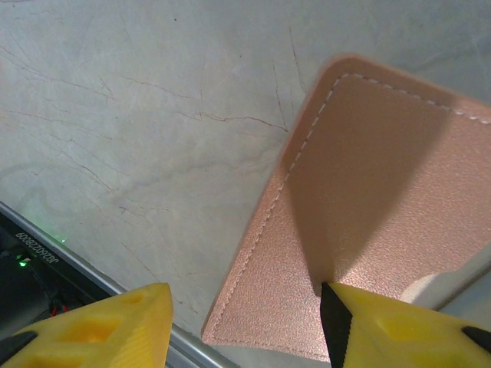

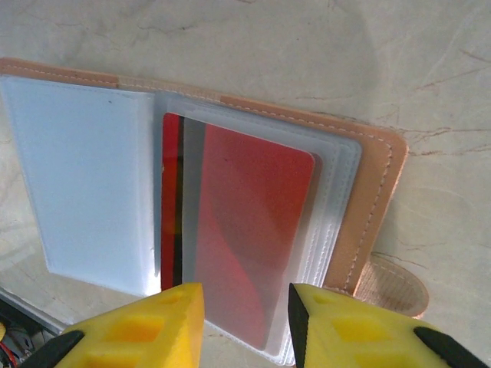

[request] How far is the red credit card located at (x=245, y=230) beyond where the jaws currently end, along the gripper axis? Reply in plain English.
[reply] Projected onto the approach axis, the distance from the fingertips to the red credit card located at (x=245, y=230) comes to 0.020 m.
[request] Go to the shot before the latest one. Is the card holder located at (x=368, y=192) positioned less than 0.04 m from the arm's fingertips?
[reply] No.
